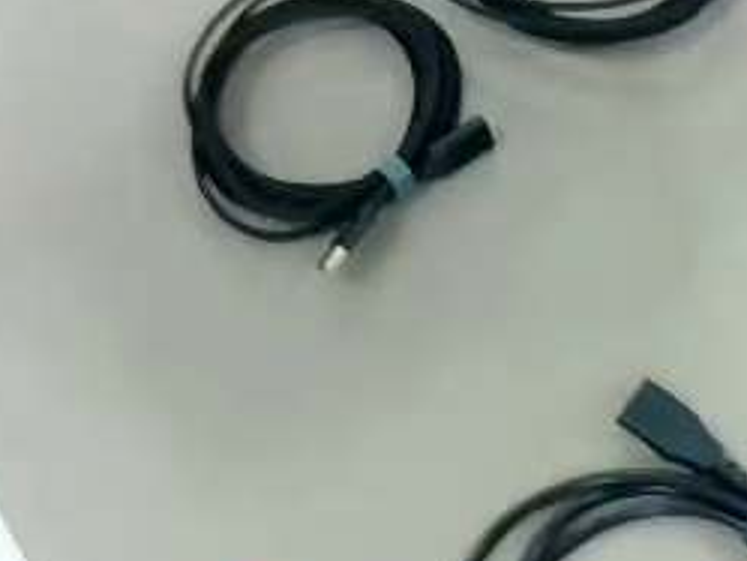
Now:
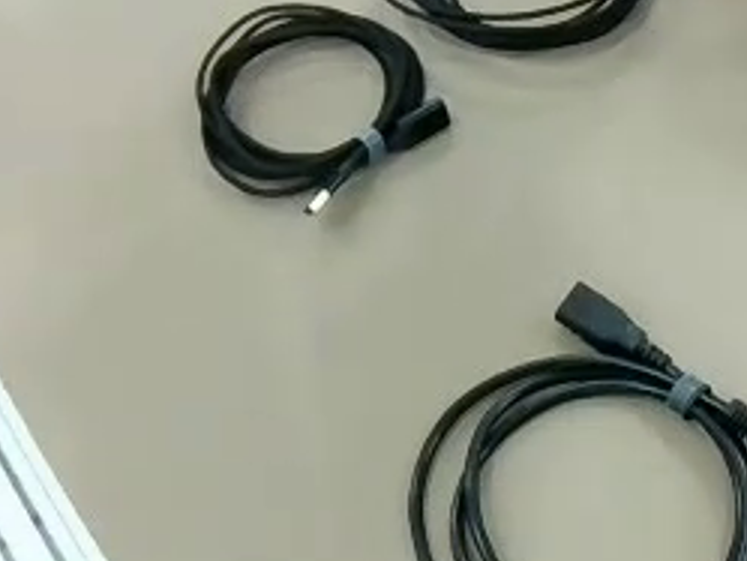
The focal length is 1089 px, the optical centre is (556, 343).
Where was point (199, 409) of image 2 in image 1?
[199, 514]
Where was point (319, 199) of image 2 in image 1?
[333, 256]
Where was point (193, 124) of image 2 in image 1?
[181, 136]
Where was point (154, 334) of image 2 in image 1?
[143, 414]
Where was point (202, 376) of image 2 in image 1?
[201, 472]
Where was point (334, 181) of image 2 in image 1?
[351, 231]
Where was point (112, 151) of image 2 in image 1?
[85, 165]
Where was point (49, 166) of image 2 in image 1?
[12, 182]
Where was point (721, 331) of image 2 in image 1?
out of view
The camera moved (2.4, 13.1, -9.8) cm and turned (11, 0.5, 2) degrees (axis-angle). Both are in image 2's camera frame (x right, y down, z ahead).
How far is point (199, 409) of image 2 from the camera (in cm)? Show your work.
Same point in image 1: (199, 514)
Lens distortion: too large to triangulate
Depth ~ 52.4 cm
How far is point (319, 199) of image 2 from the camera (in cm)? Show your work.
Same point in image 1: (333, 256)
Lens distortion: small
Corrected for the turn = (333, 256) rotated by (-11, -0.5, -2) degrees = (323, 474)
Parallax in y = 474 - 199 = 275 px
Pixels from centre = 474 - 343 = 131 px
Depth = (focal length * move down - pixels from centre * move ahead) / parallax = (1089 * 13.1 - 131 * (-9.8)) / 275 = (14265.9 - (-1283.8)) / 275 = 15549.7 / 275 = 56.5 cm
